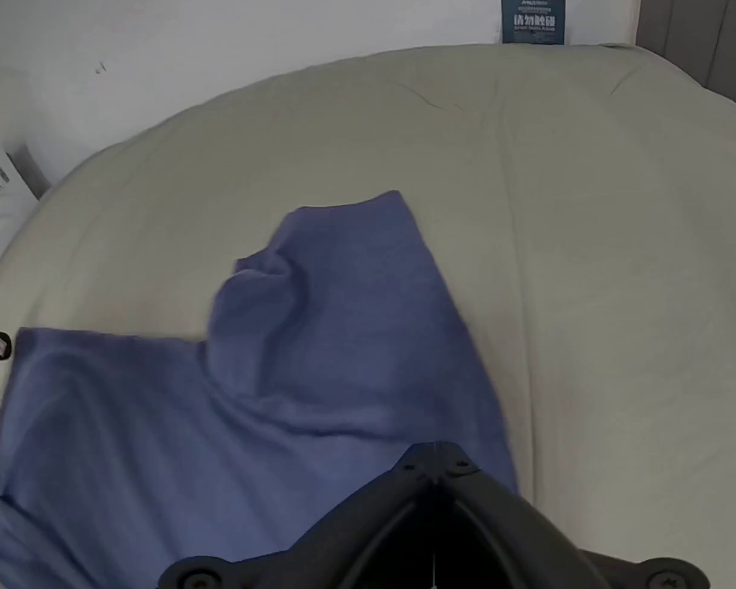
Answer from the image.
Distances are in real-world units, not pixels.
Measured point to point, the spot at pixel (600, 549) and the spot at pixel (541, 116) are 429 millimeters apart.
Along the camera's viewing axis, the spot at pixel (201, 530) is 169 millimeters out.
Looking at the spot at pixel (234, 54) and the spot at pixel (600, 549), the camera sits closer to the spot at pixel (600, 549).
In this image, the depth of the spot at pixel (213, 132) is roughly 548 millimeters.
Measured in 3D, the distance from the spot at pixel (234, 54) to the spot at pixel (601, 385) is 1062 millimeters.
